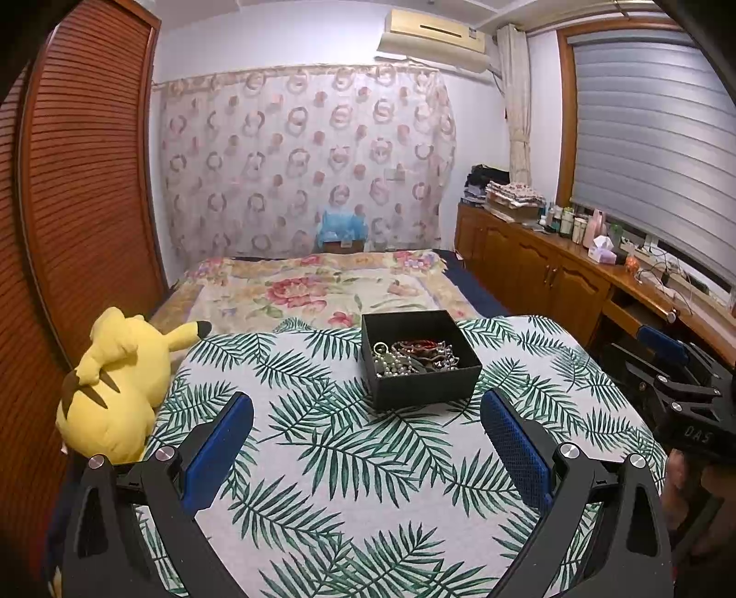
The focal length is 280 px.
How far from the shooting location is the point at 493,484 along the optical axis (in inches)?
9.20

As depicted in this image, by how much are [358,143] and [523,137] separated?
1.30 metres

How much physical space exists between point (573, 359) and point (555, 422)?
0.17 m

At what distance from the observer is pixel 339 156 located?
1.88 metres

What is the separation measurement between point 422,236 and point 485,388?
206.6 cm

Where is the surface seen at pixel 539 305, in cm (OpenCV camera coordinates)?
(100.6, -4.7, 143.9)

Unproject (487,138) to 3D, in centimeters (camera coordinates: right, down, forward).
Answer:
(103.1, -149.8, 193.6)

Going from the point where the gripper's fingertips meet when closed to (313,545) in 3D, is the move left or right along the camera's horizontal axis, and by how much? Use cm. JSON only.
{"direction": "left", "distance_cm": 4.8}

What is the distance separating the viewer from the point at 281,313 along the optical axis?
1034 mm

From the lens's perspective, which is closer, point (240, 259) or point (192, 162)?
point (240, 259)

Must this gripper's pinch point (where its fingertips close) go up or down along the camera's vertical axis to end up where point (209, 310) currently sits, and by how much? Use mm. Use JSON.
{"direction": "up", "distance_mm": 45}

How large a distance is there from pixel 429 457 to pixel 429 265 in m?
1.31

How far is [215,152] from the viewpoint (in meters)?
1.62

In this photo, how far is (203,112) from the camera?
1430mm

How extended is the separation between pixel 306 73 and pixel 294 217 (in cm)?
116.3

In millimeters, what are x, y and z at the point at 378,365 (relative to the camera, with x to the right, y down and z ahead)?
(14, 68, 361)

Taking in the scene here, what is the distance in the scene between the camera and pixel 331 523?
0.20 meters

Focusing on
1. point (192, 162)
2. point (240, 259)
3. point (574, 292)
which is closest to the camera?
point (574, 292)

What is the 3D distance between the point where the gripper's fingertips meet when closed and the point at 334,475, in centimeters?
17.8

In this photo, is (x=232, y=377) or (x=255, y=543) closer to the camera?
(x=255, y=543)

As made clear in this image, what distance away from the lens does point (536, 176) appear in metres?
1.73

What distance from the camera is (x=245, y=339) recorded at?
43.0 cm

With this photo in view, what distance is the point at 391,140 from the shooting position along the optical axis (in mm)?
1865

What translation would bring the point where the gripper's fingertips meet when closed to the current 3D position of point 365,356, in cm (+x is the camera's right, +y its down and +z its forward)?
(-0.3, 2.5, 25.7)

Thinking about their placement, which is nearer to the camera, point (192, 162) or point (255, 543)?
point (255, 543)

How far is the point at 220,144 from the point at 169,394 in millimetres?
2034

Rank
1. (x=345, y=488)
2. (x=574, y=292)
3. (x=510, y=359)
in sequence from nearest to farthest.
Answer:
(x=345, y=488), (x=510, y=359), (x=574, y=292)
